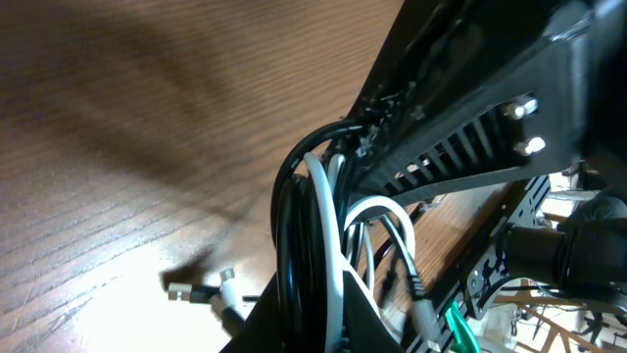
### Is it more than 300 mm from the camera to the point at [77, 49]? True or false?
false

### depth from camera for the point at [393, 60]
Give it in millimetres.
88 mm or so.

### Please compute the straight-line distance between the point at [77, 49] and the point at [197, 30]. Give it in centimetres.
Estimated: 6.4 cm.

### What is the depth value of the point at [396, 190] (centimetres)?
Depth: 10.4 cm.

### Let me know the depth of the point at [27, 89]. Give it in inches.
5.8 in or so.

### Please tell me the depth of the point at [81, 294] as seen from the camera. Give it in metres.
Maybe 0.161 m.

